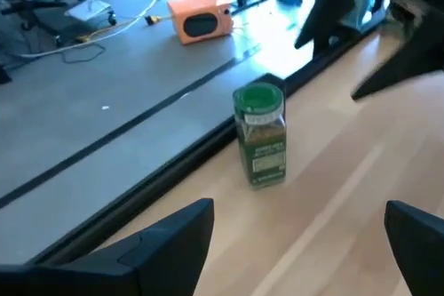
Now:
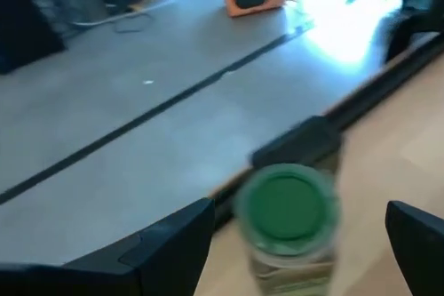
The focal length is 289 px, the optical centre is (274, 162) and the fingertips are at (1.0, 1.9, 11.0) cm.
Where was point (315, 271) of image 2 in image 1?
[275, 135]
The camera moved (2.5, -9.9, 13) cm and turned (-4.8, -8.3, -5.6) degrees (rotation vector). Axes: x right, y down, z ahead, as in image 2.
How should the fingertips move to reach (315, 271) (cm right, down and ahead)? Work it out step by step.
Match in image 1: (275, 135)
Lens distortion: small
Corrected for the turn = (275, 135) rotated by (4.8, 8.3, 5.6) degrees = (321, 112)
Disparity in y = 112 - 271 = -159 px
Pixels from centre = 112 - 162 = -50 px
Depth = (focal length * move down - pixels from centre * move ahead) / disparity = (289 * (-9.9) - (-50) * 13) / (-159) = (-2861.1 - (-650)) / (-159) = -2211.1 / (-159) = 13.9 cm
Right of the camera = (x - centre x) * depth / focal length = (315 - 274) * 13.9 / 289 = 2.0 cm
Down from the camera = (y - centre y) * depth / focal length = (271 - 162) * 13.9 / 289 = 5.2 cm
From the fingertips = (right, down, depth) - fingertips = (2.0, 5.2, 13.9) - (1.0, 1.9, 11.0) = (1.0, 3.3, 2.9) cm
Between the fingers? no
